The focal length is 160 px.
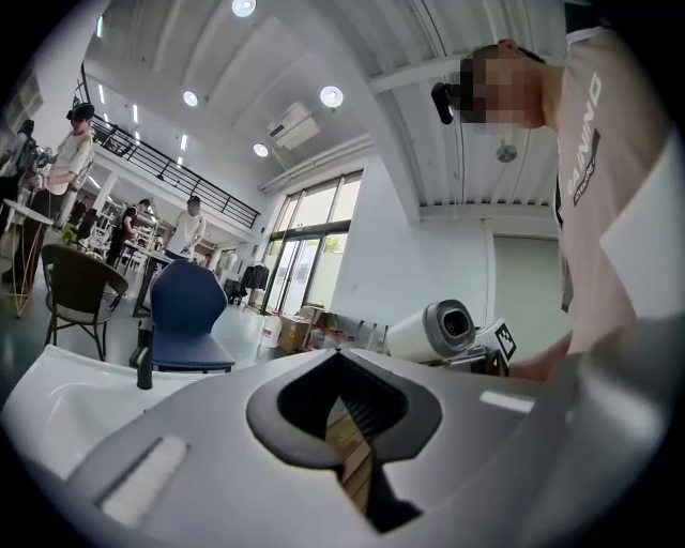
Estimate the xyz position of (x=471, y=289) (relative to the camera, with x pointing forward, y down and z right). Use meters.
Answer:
(1.763, 0.230, 1.707)

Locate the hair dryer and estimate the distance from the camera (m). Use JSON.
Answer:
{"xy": [435, 330], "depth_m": 0.155}

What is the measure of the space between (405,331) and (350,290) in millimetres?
2523

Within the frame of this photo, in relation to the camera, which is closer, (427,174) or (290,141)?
(427,174)

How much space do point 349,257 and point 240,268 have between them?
4.07 meters

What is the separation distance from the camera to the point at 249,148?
14.266 feet

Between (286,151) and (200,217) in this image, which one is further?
(286,151)

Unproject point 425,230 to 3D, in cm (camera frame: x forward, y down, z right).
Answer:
(230.4, -64.3, 132.3)

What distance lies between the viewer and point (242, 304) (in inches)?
176.16

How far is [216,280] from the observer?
0.89 m

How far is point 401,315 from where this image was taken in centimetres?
217.1

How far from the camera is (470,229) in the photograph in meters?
1.94

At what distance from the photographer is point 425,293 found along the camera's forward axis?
2078mm

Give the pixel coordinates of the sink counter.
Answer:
(64, 402)

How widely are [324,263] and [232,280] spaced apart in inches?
125.20

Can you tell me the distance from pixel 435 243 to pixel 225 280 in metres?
5.70

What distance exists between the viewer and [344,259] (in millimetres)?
2988

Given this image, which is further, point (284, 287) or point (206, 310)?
point (284, 287)

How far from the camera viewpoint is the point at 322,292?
338.7cm
